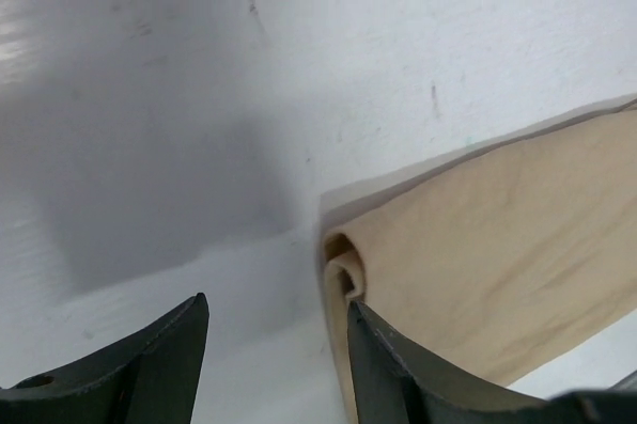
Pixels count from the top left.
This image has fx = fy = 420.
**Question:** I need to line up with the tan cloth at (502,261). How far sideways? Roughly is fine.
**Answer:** 14 cm right to line up with the tan cloth at (502,261).

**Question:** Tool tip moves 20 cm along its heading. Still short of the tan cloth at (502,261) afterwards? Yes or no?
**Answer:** No

